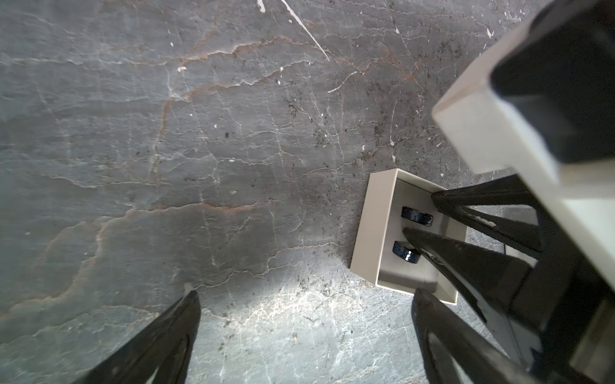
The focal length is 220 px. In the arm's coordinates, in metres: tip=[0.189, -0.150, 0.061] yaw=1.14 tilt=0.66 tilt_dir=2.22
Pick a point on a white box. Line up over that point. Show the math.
White box: at (379, 259)
Going straight down, the gripper lands at: (280, 272)
Error right in the image ~ 0.058 m
Error up in the image ~ 0.009 m
Image right, in the arm's axes = (cos(yaw), sin(yaw)) = (cos(1.14), sin(1.14)) = (0.418, 0.909)
Image up, in the arm's axes = (-sin(yaw), cos(yaw)) = (-0.909, 0.418)
Move = error right * image right + error up * image up = 0.058 * (0.418, 0.909) + 0.009 * (-0.909, 0.418) = (0.016, 0.056) m
Goal = tip + move = (0.189, -0.150) + (0.016, 0.056) = (0.205, -0.094) m
Length of the move = sqrt(0.016**2 + 0.056**2) = 0.058 m
Already lined up (within 0.02 m)? 0.058 >= 0.02, so no
